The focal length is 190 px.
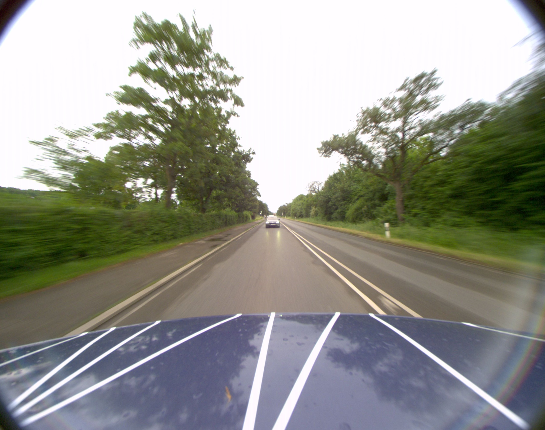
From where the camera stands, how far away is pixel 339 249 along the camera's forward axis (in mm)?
9205

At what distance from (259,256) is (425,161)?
47.9ft

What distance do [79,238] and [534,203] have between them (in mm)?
19183

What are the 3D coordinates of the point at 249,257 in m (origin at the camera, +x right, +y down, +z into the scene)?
(-0.99, 1.63, 7.80)

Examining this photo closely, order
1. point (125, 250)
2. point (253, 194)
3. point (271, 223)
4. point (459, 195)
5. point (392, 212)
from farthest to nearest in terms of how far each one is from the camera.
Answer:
point (253, 194) > point (271, 223) > point (392, 212) > point (459, 195) > point (125, 250)

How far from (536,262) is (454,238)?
2585 mm

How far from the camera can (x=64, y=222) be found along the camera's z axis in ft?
19.5

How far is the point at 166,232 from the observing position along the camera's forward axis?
11114 mm

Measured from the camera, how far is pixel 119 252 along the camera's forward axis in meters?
7.60

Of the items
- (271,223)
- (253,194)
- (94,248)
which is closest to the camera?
(94,248)

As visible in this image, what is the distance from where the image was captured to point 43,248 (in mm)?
5244

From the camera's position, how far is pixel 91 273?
534 centimetres

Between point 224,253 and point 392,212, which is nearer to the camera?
point 224,253

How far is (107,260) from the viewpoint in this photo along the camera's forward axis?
22.6 ft

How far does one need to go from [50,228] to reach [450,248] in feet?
48.7

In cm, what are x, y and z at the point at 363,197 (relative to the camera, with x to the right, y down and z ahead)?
(1192, -264, 2533)

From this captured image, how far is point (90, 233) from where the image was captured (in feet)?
21.1

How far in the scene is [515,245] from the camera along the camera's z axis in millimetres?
7338

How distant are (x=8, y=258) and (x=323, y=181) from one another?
127ft

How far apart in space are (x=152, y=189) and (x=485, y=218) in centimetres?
2107

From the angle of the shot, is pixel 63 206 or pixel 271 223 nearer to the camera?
pixel 63 206

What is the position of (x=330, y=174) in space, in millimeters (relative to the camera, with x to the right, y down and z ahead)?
(9688, -7279, 32671)

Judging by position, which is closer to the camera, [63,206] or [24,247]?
[24,247]
